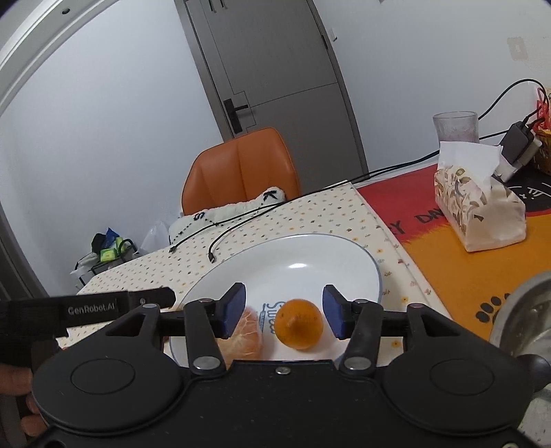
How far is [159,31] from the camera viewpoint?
4.104 ft

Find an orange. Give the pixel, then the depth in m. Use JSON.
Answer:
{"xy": [298, 327], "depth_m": 0.187}

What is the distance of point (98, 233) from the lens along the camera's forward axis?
169.9 cm

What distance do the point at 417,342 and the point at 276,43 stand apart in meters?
1.82

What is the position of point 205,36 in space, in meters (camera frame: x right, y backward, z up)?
(-0.520, -1.309, 1.279)

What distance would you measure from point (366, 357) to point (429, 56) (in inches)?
37.95

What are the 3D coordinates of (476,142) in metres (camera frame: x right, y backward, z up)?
(0.285, -0.286, 0.126)

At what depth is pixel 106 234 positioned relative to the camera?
1684 millimetres

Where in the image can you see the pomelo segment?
(243,339)

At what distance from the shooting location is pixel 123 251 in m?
1.68

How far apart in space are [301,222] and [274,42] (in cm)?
153.6

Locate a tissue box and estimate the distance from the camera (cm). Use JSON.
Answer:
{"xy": [479, 214], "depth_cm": 21.0}

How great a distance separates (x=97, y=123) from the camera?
145.3 centimetres

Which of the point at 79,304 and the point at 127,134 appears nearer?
the point at 79,304

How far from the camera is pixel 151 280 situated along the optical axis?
432 millimetres

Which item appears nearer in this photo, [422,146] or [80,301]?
[80,301]

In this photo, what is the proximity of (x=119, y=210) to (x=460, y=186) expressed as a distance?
2.12 meters

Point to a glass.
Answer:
(455, 128)

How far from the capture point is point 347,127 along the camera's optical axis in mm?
1648

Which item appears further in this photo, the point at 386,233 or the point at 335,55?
the point at 335,55

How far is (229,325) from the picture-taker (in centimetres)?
9.6
